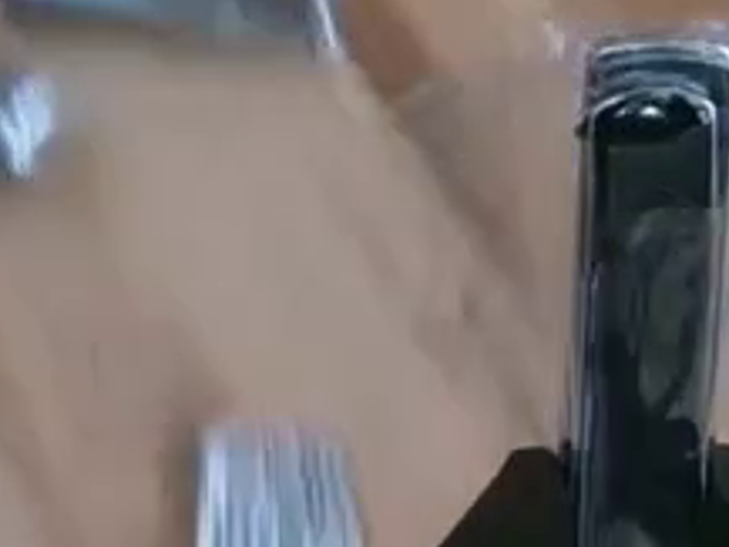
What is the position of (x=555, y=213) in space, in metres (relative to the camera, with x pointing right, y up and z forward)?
(0.038, 0.012, 0.210)

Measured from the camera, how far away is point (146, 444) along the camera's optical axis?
0.21 meters

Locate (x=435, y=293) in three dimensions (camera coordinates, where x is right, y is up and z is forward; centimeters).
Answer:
(1.4, -0.4, 20.8)

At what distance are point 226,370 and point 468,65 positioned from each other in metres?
0.08

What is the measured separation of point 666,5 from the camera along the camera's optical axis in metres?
0.22

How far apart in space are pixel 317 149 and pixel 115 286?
0.05 metres

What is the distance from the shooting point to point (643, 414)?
8.3 cm

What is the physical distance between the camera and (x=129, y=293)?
220mm

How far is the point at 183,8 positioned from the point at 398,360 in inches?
3.57

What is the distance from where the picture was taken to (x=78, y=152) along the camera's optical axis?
0.23 metres

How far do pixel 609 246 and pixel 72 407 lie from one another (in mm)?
154

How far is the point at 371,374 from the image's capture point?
20.5 cm

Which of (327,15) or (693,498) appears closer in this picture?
(693,498)

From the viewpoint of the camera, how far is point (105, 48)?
244 mm

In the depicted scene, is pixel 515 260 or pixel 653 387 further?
pixel 515 260

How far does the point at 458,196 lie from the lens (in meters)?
0.21

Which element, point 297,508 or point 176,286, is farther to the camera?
point 176,286

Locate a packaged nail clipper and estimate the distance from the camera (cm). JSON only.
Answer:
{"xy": [639, 337], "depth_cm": 8.1}
